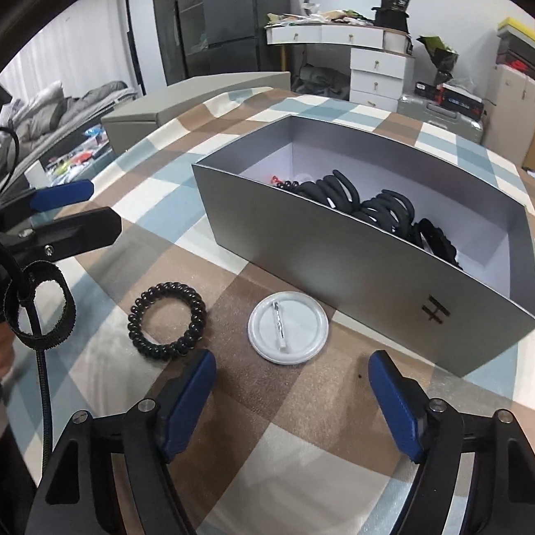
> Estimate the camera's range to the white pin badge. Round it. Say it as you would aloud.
thirteen centimetres
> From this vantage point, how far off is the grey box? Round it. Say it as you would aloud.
ten centimetres
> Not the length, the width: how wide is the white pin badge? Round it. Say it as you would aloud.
four centimetres
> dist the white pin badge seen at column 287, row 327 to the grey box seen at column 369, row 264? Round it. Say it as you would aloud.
five centimetres
